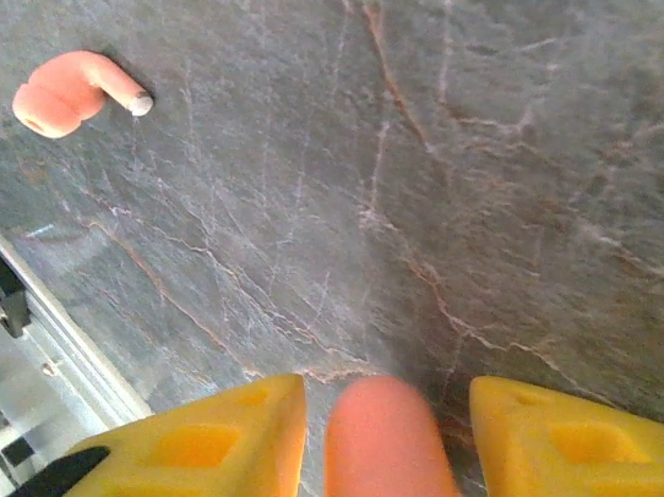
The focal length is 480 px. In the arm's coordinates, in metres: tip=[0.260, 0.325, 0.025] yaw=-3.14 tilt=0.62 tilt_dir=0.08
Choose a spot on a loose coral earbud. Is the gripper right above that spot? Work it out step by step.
Loose coral earbud: pixel (69, 94)
Going straight down, the gripper lands at: (392, 395)
Gap right in the image ~ -0.091 m
Gap up in the image ~ 0.047 m
Image right, in the arm's axes = (cos(yaw), sin(yaw)) = (cos(-3.14), sin(-3.14)) = (-1.000, -0.002)
Image up, in the arm's axes = (-sin(yaw), cos(yaw)) = (0.002, -1.000)
Move = gap right * image right + gap up * image up = -0.091 * (-1.000, -0.002) + 0.047 * (0.002, -1.000) = (0.091, -0.047) m
Target = tip + move = (0.260, 0.325) + (0.091, -0.047) = (0.351, 0.278) m
Distance to move = sqrt(0.091**2 + (-0.047)**2) = 0.102 m
Lined up (within 0.02 m)? 0.102 >= 0.02, so no
